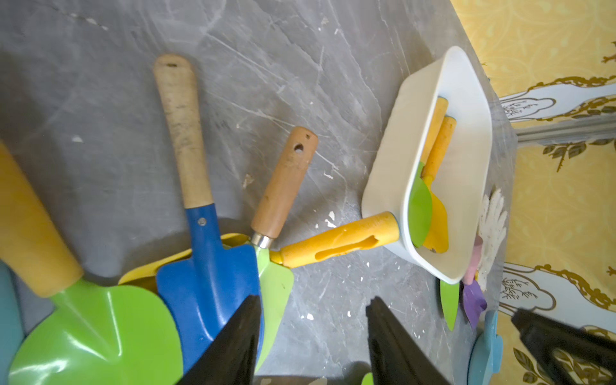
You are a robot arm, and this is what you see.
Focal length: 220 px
Looking at this photo, what's the depth of the spot at pixel (297, 276)? A rough figure will do.
about 0.21 m
Of the spot at pixel (418, 241) and the spot at pixel (497, 80), which has the smaller depth?
the spot at pixel (418, 241)
Is the distance from the camera to the spot at pixel (469, 44) smaller than the distance from the camera to the spot at pixel (303, 234)? Answer yes or no.
no
Is the spot at pixel (260, 259) more in the foreground than the spot at pixel (402, 277)? Answer yes or no.
yes
How far are the spot at pixel (497, 80) and the spot at pixel (303, 234) from each other? A rough figure will do.
about 0.65 m
What is the distance between the spot at pixel (260, 259) and the spot at pixel (297, 276), measured point to point? A rough figure will do.
about 0.06 m
